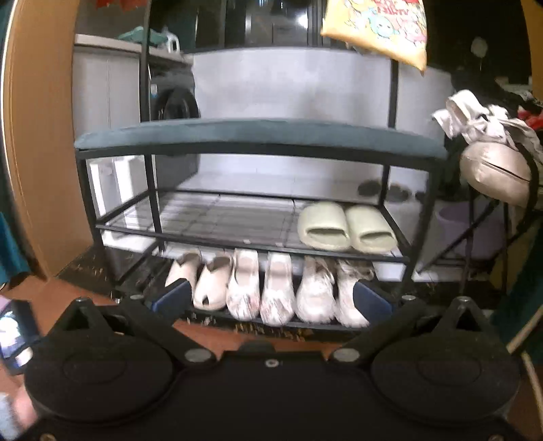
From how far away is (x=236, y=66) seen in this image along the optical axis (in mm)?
1627

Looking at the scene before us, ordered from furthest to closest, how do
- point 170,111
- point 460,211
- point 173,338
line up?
1. point 170,111
2. point 460,211
3. point 173,338

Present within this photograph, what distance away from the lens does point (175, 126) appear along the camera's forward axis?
1.324 ft

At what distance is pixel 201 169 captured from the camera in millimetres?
1984

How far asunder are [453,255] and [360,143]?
24.90 inches

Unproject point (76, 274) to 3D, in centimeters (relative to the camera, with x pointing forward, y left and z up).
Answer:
(72.8, 73.4, -20.5)

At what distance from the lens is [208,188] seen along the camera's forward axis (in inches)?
64.60

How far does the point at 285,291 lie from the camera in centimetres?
59.4

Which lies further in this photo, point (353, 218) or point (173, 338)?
point (353, 218)

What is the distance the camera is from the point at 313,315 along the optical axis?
1.775 feet

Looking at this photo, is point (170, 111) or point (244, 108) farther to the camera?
point (244, 108)

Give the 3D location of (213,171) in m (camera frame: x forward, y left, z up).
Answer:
(1.977, 0.466, 0.397)

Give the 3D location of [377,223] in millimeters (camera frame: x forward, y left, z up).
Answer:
(499, -222, -7)

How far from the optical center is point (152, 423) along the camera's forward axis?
1.27 inches

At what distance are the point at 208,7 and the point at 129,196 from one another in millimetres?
1755

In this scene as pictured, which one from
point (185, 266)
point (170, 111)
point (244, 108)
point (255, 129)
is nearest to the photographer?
point (255, 129)

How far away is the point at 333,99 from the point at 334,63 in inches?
10.82

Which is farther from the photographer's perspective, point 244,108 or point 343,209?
point 244,108

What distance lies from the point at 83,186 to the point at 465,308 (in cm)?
70.4

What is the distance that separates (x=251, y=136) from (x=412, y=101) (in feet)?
5.543

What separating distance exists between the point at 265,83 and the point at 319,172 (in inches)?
30.44

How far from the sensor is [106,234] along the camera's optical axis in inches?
38.79

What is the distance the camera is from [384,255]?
18.02 inches
